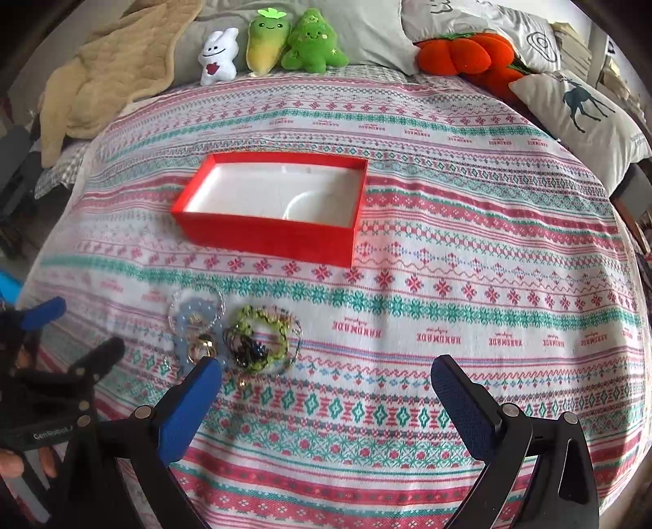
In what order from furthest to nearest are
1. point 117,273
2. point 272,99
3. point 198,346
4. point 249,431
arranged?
point 272,99 > point 117,273 > point 198,346 > point 249,431

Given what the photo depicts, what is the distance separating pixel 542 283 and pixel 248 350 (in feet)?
1.019

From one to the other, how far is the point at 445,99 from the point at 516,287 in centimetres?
34.7

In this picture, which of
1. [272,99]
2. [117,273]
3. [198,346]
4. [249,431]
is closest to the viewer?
[249,431]

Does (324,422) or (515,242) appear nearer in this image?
(324,422)

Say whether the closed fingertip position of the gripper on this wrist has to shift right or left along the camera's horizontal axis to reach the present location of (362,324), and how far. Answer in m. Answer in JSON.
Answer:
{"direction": "right", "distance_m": 0.028}

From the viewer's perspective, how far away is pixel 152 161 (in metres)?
0.300

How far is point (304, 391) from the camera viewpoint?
0.176 metres

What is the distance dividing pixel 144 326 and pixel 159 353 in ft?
0.118

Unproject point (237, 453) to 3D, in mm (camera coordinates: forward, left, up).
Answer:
(145, 65, -122)

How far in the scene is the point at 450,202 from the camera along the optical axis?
0.838 feet

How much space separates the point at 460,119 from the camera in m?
0.310

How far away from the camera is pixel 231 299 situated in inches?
8.59

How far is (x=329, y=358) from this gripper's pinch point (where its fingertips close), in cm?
6.9

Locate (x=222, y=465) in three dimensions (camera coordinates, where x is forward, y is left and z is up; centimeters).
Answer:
(14.0, 7.8, -13.5)

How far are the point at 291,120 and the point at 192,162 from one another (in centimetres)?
16.3

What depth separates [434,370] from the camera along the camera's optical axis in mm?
101

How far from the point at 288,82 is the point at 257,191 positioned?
0.316 metres

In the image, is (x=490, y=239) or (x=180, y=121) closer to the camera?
(x=490, y=239)

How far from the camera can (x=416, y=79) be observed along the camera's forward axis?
0.517 meters

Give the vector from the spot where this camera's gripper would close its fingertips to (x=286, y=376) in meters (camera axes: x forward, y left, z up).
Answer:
(0.055, 0.032, -0.034)

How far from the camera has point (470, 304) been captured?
0.674 ft

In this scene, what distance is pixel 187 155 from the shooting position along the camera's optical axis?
0.306m

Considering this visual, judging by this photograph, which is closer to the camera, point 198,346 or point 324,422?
point 324,422

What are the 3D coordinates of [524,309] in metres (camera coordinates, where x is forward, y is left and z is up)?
(0.196, -0.199, -0.023)

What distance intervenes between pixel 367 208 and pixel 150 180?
0.329 m

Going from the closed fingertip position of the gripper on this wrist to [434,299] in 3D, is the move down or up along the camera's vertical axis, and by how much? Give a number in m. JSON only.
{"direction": "up", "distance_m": 0.024}
